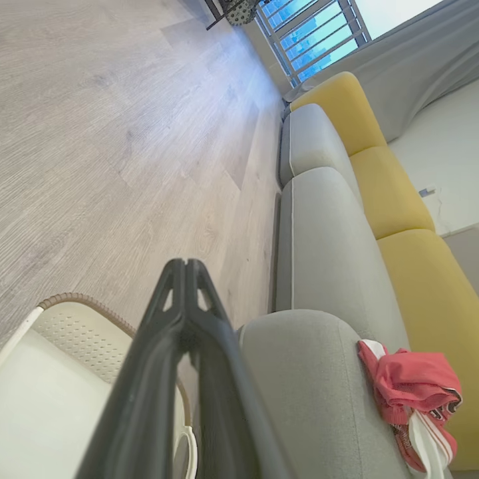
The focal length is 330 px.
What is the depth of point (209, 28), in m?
2.132
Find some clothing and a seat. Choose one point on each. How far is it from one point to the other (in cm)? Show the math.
Clothing: pixel (409, 392), depth ≈ 54.1 cm
Seat: pixel (316, 392), depth ≈ 56.3 cm
Offset in the image plane ≈ 15.5 cm
Depth offset = 56.3 - 54.1 = 2.2 cm
Total distance = √(offset in the image plane² + depth offset²) = √(15.5² + 2.2²) = 15.7 cm
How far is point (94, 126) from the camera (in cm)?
82.6
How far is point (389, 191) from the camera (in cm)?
212.4
